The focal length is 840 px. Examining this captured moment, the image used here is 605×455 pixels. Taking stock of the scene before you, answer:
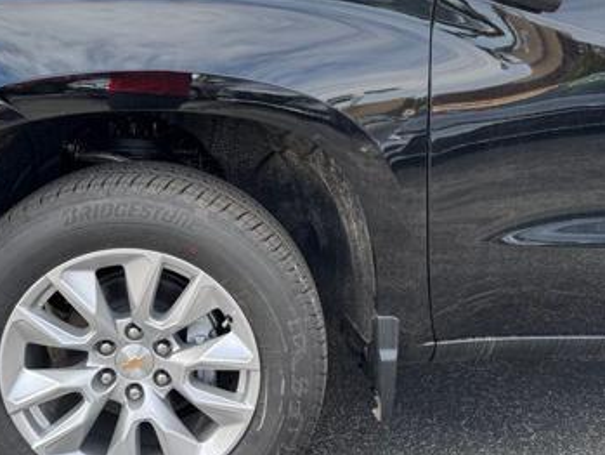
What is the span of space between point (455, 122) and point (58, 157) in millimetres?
975

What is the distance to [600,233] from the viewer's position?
1.96m

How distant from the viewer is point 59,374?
1.92 meters

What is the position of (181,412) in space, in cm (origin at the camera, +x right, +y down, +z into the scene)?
(-29, 44, 204)

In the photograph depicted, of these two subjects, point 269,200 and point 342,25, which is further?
point 269,200

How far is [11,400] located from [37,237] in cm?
39

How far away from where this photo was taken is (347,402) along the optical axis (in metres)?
2.69

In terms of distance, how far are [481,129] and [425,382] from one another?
4.01 ft

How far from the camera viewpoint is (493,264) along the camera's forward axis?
6.39 feet

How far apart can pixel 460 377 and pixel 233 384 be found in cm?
109

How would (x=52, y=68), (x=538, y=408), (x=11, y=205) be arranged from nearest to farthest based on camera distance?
(x=52, y=68)
(x=11, y=205)
(x=538, y=408)

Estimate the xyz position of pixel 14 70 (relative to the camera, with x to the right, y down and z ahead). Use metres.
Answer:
(-0.60, -0.32, 1.70)

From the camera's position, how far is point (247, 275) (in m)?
1.84

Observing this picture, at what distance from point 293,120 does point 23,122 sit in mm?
577

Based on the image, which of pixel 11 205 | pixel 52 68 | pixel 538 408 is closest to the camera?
pixel 52 68

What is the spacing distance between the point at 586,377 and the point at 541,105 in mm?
1370

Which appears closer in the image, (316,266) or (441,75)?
(441,75)

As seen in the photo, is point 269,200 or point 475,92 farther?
point 269,200

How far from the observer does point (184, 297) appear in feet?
6.12

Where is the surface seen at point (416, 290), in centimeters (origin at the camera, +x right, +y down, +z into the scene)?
(26, 14, 195)

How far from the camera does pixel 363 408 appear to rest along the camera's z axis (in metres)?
2.66

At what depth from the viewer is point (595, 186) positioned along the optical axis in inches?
75.4

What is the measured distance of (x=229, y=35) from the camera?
5.72ft
